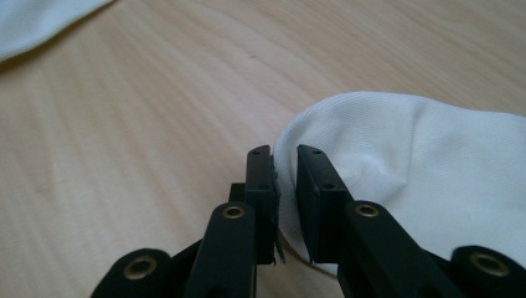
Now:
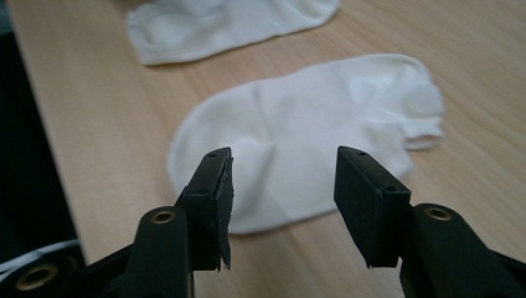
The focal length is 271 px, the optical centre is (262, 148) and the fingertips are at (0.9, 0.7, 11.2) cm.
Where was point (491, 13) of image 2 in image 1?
out of view
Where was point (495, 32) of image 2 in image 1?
[383, 13]
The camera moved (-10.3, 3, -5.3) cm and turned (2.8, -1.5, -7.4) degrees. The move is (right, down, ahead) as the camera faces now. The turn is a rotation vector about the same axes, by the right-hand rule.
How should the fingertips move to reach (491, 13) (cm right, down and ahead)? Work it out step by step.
Same point in image 1: out of view, so can't triangulate
Estimated depth: about 23.4 cm
Right of the camera: about 20.0 cm
Down from the camera: about -11.8 cm
Offset = (right, down, depth) - fingertips = (20.0, -11.8, 23.4) - (0.9, 0.7, 11.2) = (19.1, -12.5, 12.2) cm
If I closed now, would that point be between the fingertips? no
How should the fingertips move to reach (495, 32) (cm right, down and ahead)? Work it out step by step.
Same point in image 1: (383, 13)
Lens distortion: small
Corrected for the turn = (383, 13) rotated by (-2.8, 1.5, 7.4) degrees = (404, 44)
Shift in x = 404 - 495 = -91 px
Pixels from centre = 404 - 262 = 142 px
Depth = (focal length * move right - pixels from centre * move ahead) / shift = (271 * (-10.3) - 142 * (-5.3)) / (-91) = (-2791.3 - (-752.6)) / (-91) = -2038.7 / (-91) = 22.4 cm
Right of the camera: about 19.5 cm
Down from the camera: about -9.7 cm
Offset = (right, down, depth) - fingertips = (19.5, -9.7, 22.4) - (0.9, 0.7, 11.2) = (18.6, -10.4, 11.2) cm
If I closed now, would that point be between the fingertips? no
